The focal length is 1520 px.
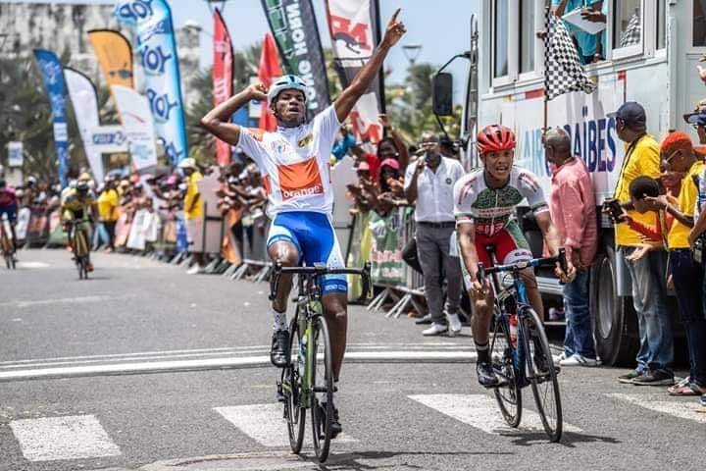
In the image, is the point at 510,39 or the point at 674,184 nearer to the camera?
the point at 674,184

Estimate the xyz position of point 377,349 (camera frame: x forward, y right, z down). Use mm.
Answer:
(13750, 218, 1036)

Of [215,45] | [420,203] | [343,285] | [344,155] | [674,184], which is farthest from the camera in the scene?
[215,45]

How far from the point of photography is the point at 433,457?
792cm

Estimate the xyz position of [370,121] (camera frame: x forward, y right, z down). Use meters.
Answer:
(21.42, 0.24, -1.61)

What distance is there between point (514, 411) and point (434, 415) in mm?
754

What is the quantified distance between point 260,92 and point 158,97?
24.1 metres

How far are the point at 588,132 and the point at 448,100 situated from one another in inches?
151

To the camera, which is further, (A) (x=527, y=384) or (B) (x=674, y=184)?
(B) (x=674, y=184)

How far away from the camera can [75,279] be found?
90.1ft

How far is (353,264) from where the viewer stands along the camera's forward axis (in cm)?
2044

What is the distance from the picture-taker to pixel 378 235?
752 inches

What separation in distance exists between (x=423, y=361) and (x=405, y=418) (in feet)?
11.2

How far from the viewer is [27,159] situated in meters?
77.9

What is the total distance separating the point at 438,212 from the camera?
15.8 metres

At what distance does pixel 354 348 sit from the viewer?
1389 cm

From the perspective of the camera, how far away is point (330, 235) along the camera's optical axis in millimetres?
8617

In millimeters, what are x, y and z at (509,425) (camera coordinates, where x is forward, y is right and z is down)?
(8984, 927, 1124)

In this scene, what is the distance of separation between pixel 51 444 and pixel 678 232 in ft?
14.7

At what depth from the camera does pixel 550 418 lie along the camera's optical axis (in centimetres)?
834

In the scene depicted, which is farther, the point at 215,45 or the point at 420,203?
the point at 215,45

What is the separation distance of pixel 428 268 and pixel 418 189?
83cm

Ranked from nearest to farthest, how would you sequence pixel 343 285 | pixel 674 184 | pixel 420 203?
pixel 343 285 < pixel 674 184 < pixel 420 203
